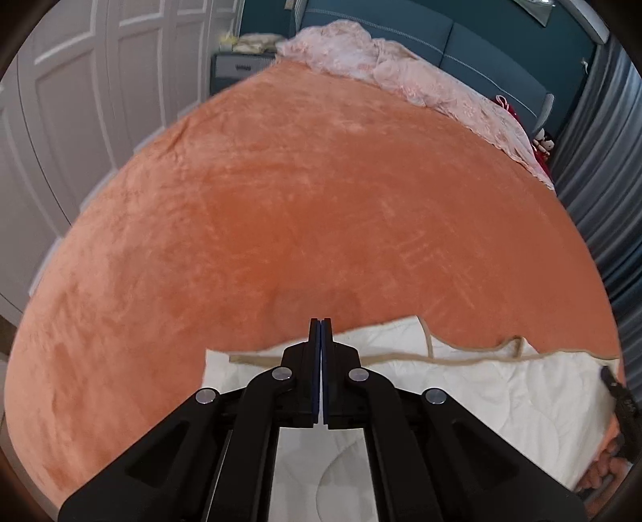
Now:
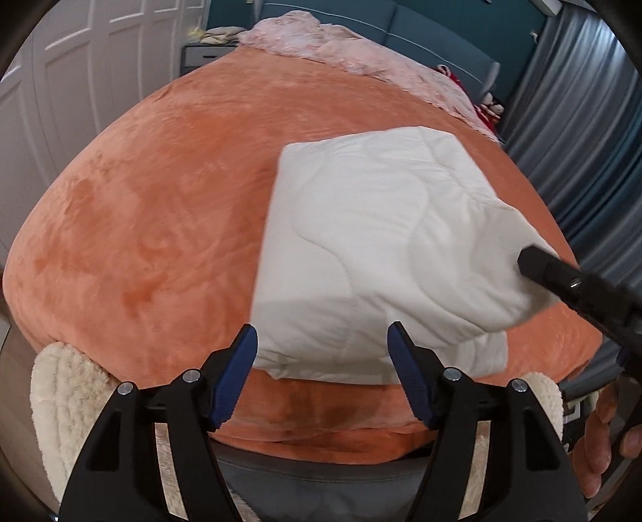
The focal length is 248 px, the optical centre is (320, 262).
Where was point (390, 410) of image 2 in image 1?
out of view
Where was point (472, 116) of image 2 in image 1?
[531, 159]
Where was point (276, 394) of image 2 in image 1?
out of view
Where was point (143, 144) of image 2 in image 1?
[138, 279]
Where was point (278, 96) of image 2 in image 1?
[344, 154]
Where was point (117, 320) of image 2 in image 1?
out of view
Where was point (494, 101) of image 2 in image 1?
[546, 136]
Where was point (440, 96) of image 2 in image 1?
[502, 136]
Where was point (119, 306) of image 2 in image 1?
out of view
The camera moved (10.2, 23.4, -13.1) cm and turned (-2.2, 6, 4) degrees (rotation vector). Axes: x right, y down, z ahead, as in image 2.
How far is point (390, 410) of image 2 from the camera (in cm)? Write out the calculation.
In image 1: out of view, so can't triangulate
Estimated depth: about 21.5 cm
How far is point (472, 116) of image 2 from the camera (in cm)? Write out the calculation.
In image 1: (531, 159)
Lens distortion: too large to triangulate
Estimated depth: about 121.5 cm
